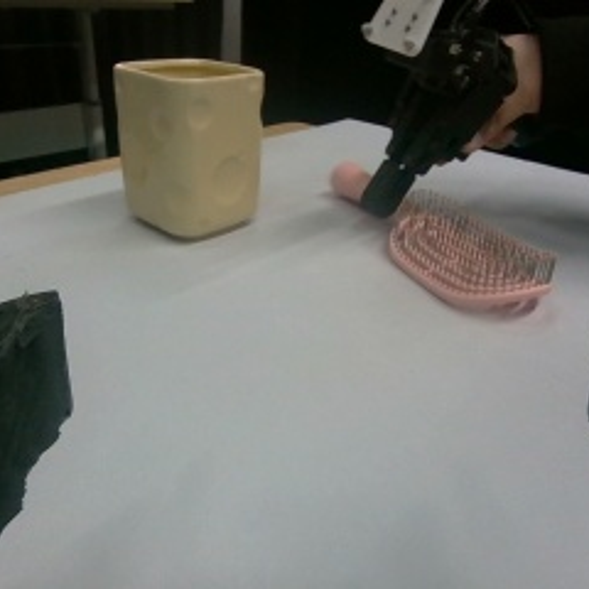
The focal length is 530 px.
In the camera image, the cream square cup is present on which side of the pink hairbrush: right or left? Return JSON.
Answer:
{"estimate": "left"}
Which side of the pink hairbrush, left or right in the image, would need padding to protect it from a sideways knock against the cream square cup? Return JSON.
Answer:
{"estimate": "left"}
